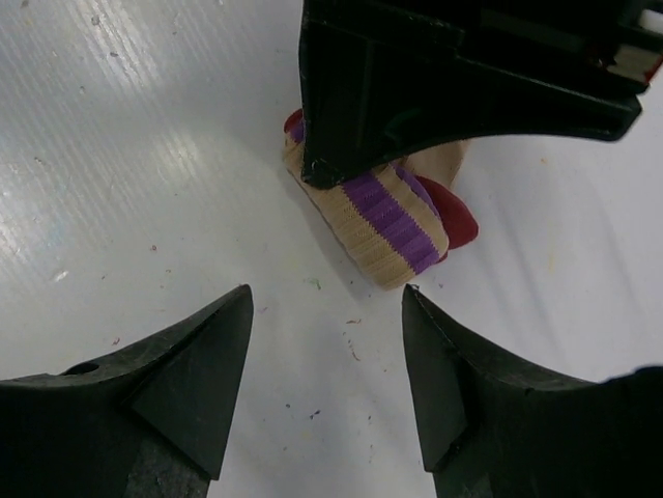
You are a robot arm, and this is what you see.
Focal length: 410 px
Checking: how far is the point at (64, 182) from my camera right now? Round it. Tell me briefly.
Its depth is about 17 cm.

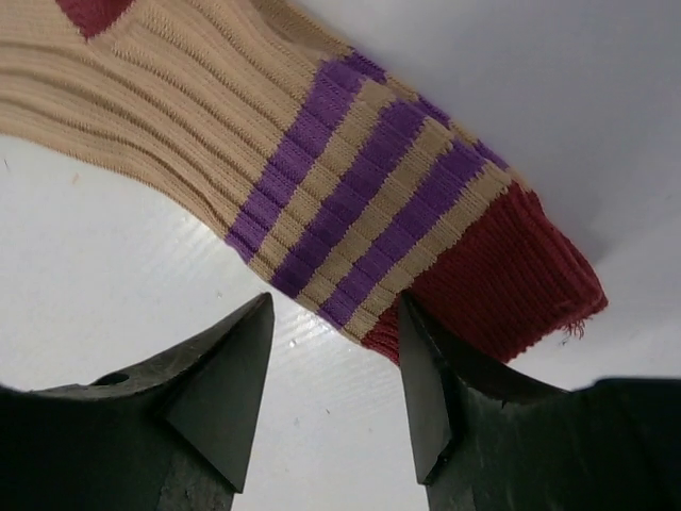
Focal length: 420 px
Checking: how far is the point at (109, 27) from my camera right now? Round it. Tell me briefly.
Its depth is about 12 cm.

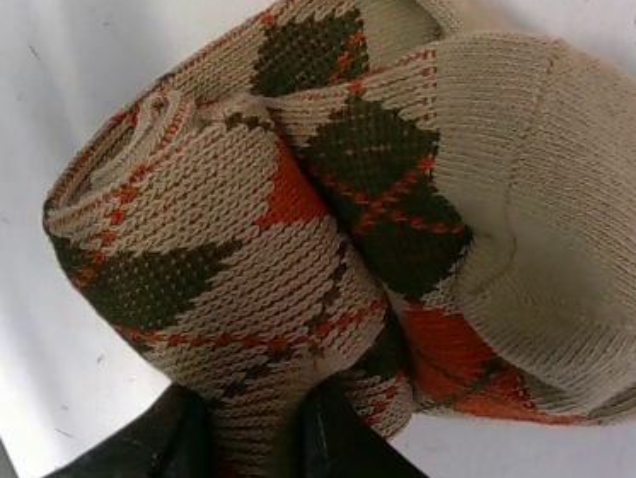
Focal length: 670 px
Checking: how far is the point at (391, 183) from my camera right now? Round it. Tell me briefly.
Its depth is about 10 cm.

